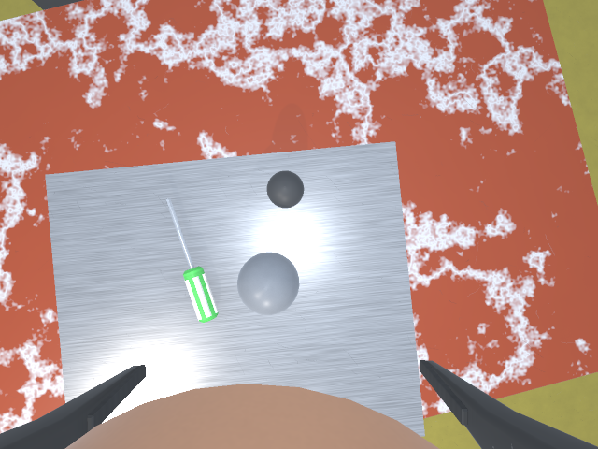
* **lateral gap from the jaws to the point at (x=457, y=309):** 0.196 m right
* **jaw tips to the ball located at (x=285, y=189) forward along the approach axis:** 0.211 m
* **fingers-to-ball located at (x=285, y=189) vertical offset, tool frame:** 0.084 m up
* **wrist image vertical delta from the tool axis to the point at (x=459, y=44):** 0.263 m up
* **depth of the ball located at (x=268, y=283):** 0.294 m
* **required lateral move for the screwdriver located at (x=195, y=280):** left
